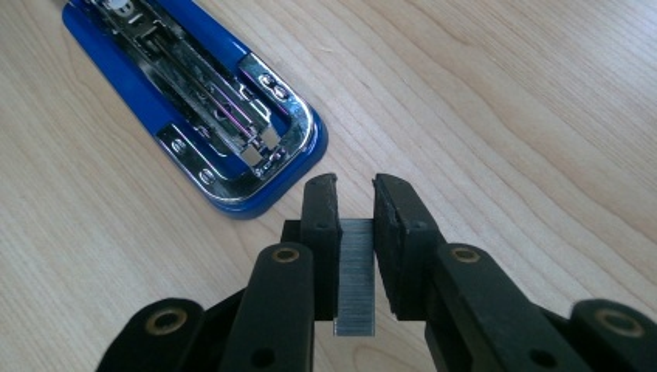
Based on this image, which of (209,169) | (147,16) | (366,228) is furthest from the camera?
(147,16)

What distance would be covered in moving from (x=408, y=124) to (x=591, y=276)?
0.310ft

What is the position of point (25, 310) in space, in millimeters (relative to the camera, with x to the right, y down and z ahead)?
(-125, 51, 138)

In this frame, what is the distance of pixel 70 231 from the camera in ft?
0.471

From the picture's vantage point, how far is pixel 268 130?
134mm

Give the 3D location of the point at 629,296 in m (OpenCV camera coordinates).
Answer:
(0.118, 0.043, 0.130)

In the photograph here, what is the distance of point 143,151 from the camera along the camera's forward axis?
0.489ft

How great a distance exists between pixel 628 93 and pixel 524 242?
0.082 meters

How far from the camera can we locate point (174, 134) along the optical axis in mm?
134

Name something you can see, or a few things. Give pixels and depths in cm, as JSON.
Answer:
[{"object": "wooden table", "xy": [504, 99], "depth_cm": 14.8}, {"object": "blue stapler", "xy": [208, 117], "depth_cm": 13.8}, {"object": "staple channel", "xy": [205, 86], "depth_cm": 14.1}]

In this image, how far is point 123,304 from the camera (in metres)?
0.137

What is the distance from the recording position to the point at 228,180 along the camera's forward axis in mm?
129

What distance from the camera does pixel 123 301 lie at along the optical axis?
13.7cm

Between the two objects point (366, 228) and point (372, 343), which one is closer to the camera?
point (366, 228)

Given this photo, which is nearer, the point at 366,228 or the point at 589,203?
the point at 366,228

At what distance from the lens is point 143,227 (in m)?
0.143

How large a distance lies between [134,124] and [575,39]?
0.204m

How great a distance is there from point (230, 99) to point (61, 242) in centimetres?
9.5
